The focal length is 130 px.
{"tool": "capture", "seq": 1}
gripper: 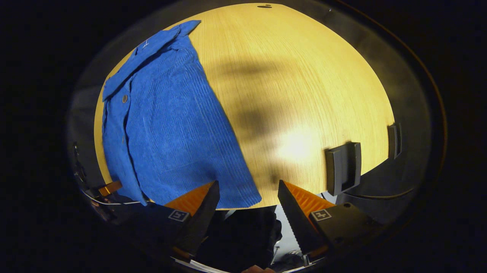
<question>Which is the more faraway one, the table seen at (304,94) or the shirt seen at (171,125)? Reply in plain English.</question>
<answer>The shirt, it's more distant.</answer>
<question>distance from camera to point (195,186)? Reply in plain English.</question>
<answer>It's about 5.9 inches away.</answer>
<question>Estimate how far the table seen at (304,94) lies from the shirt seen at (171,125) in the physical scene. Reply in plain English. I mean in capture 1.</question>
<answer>It's about 7.5 inches.</answer>
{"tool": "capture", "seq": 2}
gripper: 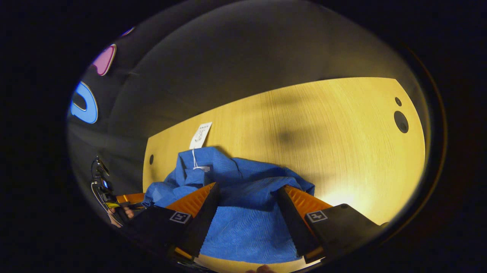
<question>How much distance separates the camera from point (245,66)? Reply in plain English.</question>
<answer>About 7.7 inches.</answer>
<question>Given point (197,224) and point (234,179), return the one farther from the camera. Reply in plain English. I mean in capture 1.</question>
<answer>Point (234,179) is the more distant one.</answer>
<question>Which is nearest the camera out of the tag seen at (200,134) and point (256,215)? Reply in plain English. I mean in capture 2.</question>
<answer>Point (256,215), by the look of it.</answer>
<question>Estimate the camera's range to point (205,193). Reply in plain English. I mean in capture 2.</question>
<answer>Approximately 4.7 inches.</answer>
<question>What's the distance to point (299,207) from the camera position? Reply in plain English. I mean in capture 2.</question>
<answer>I'd say 3.2 inches.</answer>
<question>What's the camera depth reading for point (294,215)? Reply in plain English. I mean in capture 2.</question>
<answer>Around 2.9 inches.</answer>
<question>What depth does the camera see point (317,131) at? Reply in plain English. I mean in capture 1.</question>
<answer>Close to 5.2 inches.</answer>
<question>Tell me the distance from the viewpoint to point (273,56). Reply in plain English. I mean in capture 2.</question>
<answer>That's 6.6 inches.</answer>
